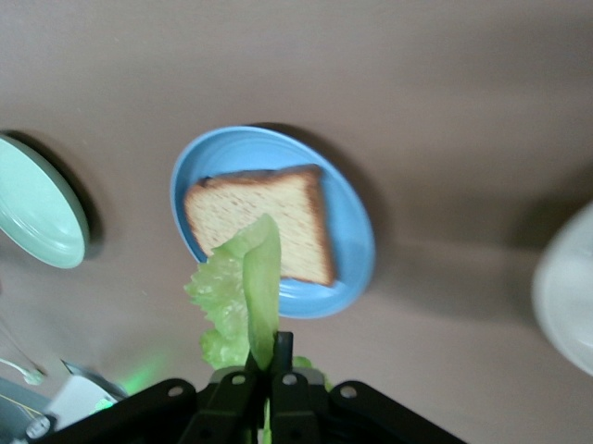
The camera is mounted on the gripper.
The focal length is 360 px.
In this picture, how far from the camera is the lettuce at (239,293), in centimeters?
14.7 cm
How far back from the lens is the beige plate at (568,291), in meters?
0.261 m
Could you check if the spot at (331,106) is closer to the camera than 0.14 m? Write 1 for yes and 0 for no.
0
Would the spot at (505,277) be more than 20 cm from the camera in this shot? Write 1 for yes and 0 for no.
1
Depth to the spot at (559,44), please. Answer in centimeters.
20.1 cm
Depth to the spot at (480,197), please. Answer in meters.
0.260 m
